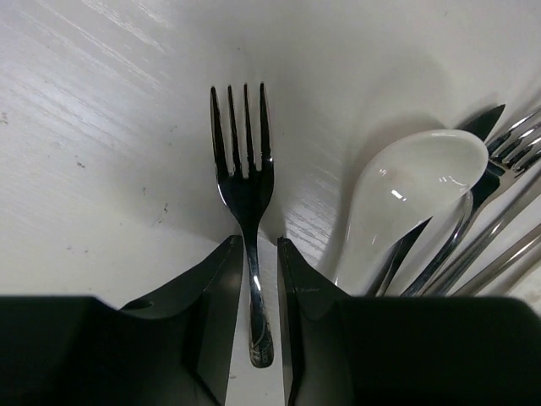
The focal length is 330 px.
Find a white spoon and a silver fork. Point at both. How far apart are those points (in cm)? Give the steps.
White spoon: pixel (423, 172), depth: about 12.0 cm
Silver fork: pixel (245, 194), depth: about 13.5 cm
Difference in the image plane: about 6.6 cm
Depth difference = 13.5 - 12.0 = 1.5 cm
Distance = sqrt(difference in the image plane^2 + depth difference^2) = sqrt(6.6^2 + 1.5^2) = 6.8 cm
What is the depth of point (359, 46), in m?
0.113
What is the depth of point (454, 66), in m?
0.119
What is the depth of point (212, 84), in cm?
11.4
